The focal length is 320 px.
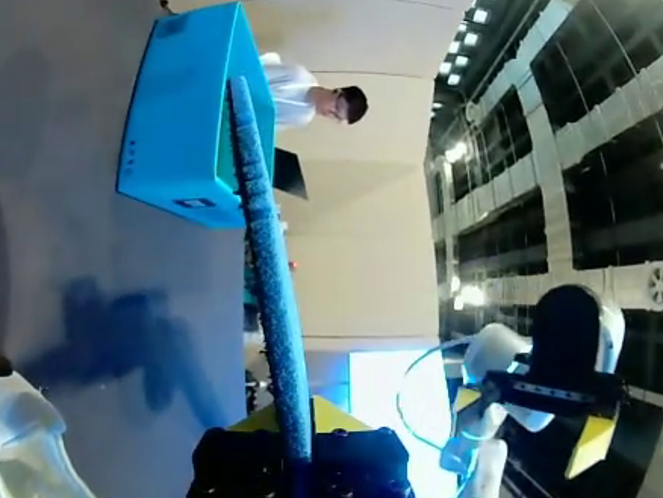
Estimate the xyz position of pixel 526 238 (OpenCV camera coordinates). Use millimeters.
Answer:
(3149, -230, 4493)

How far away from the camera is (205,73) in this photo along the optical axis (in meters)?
0.34

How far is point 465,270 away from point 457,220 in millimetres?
1049

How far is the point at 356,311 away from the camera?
2340mm

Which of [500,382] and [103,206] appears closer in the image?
[500,382]

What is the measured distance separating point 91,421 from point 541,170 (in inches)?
200.91

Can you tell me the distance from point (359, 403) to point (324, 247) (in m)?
1.20

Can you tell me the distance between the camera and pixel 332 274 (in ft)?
7.94

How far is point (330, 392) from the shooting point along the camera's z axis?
80.41 inches

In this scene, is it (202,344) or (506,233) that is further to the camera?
(506,233)

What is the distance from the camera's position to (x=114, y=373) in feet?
1.02

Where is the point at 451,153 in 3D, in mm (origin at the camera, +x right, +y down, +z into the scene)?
(2596, -2066, 6337)

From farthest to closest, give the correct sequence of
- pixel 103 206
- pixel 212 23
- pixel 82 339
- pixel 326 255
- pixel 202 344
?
pixel 326 255 > pixel 202 344 > pixel 212 23 > pixel 103 206 > pixel 82 339

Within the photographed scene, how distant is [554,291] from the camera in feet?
0.74

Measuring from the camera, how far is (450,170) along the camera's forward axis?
6.41 meters

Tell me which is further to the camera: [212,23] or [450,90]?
[450,90]

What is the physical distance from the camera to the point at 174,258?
0.51m

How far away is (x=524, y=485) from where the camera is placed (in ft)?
11.53

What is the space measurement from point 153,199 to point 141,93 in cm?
15.5

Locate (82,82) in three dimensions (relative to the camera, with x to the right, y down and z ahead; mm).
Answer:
(-266, -194, 237)

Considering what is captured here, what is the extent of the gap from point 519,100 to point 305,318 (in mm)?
4841

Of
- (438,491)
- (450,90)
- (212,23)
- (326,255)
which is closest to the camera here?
(212,23)

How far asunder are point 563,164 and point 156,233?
468.4cm
